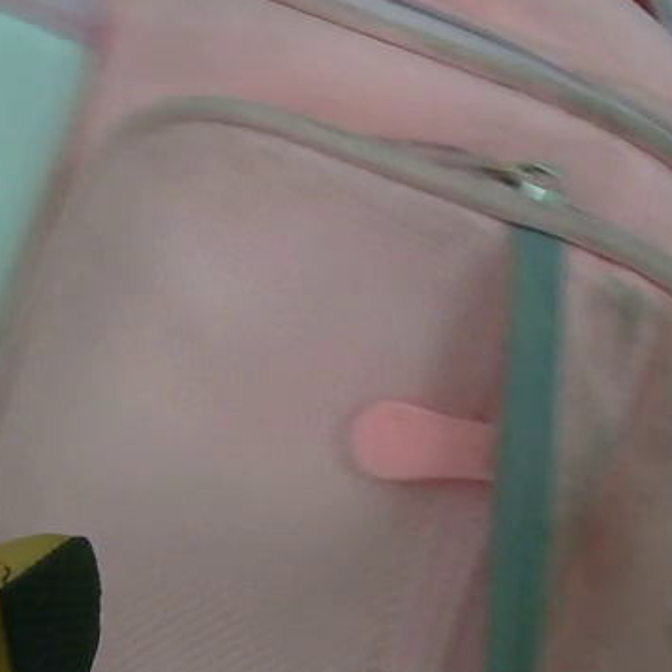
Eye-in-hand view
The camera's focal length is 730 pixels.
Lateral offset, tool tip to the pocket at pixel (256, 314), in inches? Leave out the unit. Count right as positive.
-1.2
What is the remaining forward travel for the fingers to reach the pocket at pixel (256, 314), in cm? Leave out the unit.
5.4
